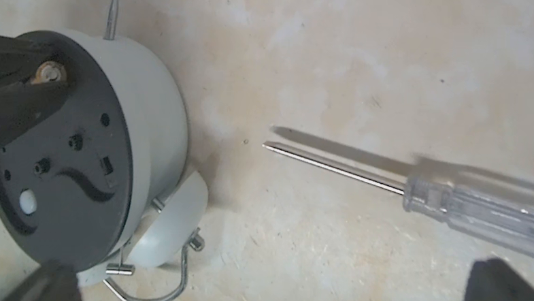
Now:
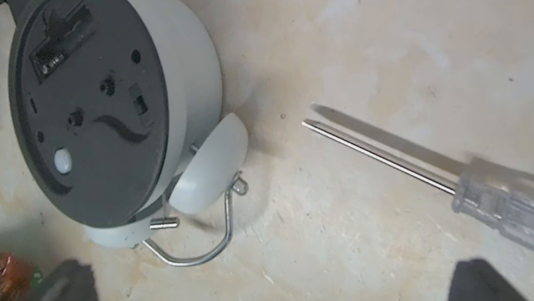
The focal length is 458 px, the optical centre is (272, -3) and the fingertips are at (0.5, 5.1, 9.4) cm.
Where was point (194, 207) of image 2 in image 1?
[158, 261]
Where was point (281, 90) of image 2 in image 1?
[242, 117]
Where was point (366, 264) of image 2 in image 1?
[336, 275]
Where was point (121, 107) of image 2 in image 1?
[88, 163]
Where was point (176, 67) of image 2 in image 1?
[138, 113]
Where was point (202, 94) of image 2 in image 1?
[166, 131]
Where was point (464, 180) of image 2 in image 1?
[412, 180]
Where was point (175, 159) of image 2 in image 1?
[141, 205]
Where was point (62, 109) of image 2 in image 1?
[30, 155]
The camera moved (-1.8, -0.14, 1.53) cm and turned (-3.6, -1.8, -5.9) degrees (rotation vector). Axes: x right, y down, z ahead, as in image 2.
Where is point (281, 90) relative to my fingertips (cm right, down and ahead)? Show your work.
Match in image 1: (242, 117)
Lens distortion: small
Without the rotation = (242, 117) rotated by (3.6, 1.8, 5.9) degrees = (246, 84)
Parallax in x = 246 - 281 = -35 px
Pixels from centre = 246 - 272 = -26 px
Depth = (focal length * move right - pixels from centre * move ahead) / parallax = (458 * (-1.8) - (-26) * 1.53) / (-35) = (-824.4 - (-39.78)) / (-35) = -784.62 / (-35) = 22.4 cm
Right of the camera: about 0.4 cm
Down from the camera: about 4.2 cm
Offset = (right, down, depth) - fingertips = (0.4, 4.2, 22.4) - (0.5, 5.1, 9.4) = (-0.1, -0.9, 13.0) cm
If I closed now, would that point be between the fingertips? no
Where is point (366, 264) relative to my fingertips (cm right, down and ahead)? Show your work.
Match in image 1: (336, 275)
Lens distortion: small
Without the rotation = (336, 275) rotated by (3.6, 1.8, 5.9) degrees = (322, 244)
Parallax in x = 322 - 366 = -44 px
Pixels from centre = 322 - 272 = 50 px
Depth = (focal length * move right - pixels from centre * move ahead) / parallax = (458 * (-1.8) - 50 * 1.53) / (-44) = (-824.4 - 76.5) / (-44) = -900.9 / (-44) = 20.5 cm
Right of the camera: about 4.2 cm
Down from the camera: about 11.1 cm
Offset = (right, down, depth) - fingertips = (4.2, 11.1, 20.5) - (0.5, 5.1, 9.4) = (3.7, 6.0, 11.1) cm
If I closed now, would that point be between the fingertips? no
